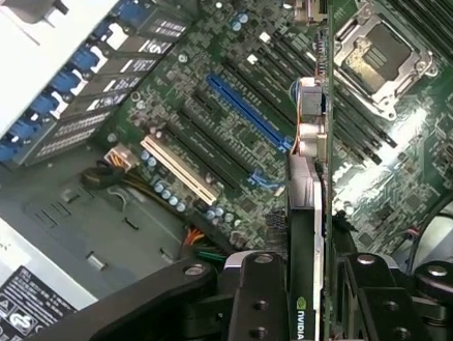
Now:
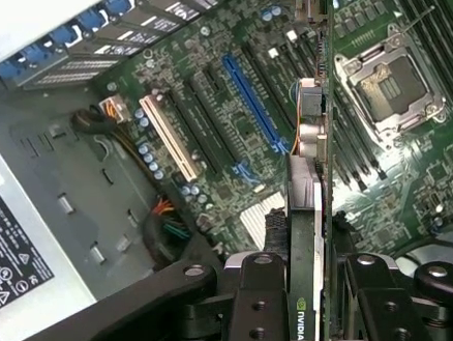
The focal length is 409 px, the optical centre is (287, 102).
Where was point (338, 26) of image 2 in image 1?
hidden
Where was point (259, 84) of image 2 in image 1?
[248, 93]
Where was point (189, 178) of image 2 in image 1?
[210, 202]
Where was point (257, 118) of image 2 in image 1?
[256, 126]
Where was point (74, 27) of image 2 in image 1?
[53, 94]
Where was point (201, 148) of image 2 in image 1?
[212, 170]
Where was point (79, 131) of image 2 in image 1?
[91, 189]
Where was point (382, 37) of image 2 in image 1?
[352, 12]
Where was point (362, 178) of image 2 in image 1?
[375, 152]
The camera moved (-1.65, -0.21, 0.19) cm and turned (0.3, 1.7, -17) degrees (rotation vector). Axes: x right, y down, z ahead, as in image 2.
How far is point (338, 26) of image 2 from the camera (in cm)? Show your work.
Same point in image 1: hidden, so can't triangulate
Estimated depth ≈ 36.8 cm
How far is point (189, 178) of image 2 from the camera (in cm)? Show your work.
Same point in image 1: (210, 202)
Lens distortion: small
Without the rotation = (210, 202) rotated by (-0.3, -1.7, 17) degrees = (171, 176)
Disparity in x = 171 - 189 = -18 px
Pixels from centre = 171 - 287 = -116 px
Depth = (focal length · move right - pixels from centre · move ahead) / disparity = (409 · (-1.65) - (-116) · 0.19) / (-18) = (-674.85 - (-22.04)) / (-18) = -652.81 / (-18) = 36.3 cm
